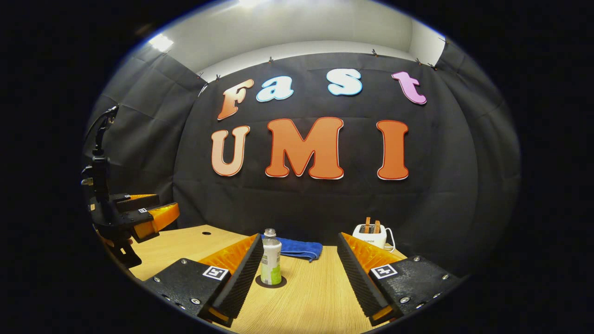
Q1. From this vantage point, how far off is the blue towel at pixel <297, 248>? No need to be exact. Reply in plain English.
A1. I'd estimate 552 millimeters.

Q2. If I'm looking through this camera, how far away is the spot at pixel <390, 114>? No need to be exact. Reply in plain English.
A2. I'd estimate 557 millimeters.

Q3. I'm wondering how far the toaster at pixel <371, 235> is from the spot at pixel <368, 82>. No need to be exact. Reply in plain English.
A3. roughly 826 millimeters

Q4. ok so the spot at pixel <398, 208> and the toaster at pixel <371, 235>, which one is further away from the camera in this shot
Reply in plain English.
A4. The spot at pixel <398, 208> lies farther out.

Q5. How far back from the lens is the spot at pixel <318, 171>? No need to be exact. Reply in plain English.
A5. 617 millimeters.

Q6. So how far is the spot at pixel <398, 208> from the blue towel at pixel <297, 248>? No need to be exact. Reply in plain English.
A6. The distance is about 473 millimeters.

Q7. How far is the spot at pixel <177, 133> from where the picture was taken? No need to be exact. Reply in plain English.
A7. Roughly 838 millimeters from the viewpoint.

